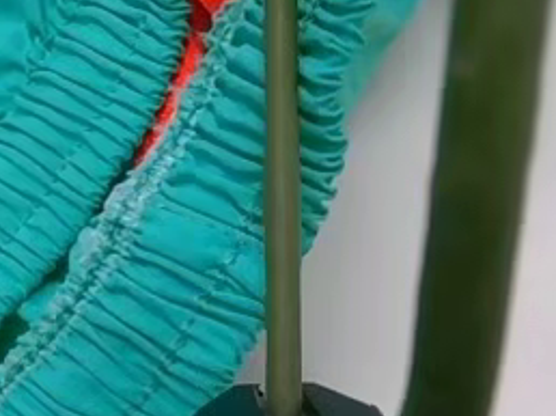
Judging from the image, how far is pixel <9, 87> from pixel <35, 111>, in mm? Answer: 6 millimetres
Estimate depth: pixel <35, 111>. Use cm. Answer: 11.3 centimetres
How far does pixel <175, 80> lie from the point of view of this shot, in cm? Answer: 11.1 centimetres
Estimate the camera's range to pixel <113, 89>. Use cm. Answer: 11.2 centimetres
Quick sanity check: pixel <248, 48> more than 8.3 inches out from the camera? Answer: Nope
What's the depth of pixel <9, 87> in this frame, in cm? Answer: 11.6 centimetres
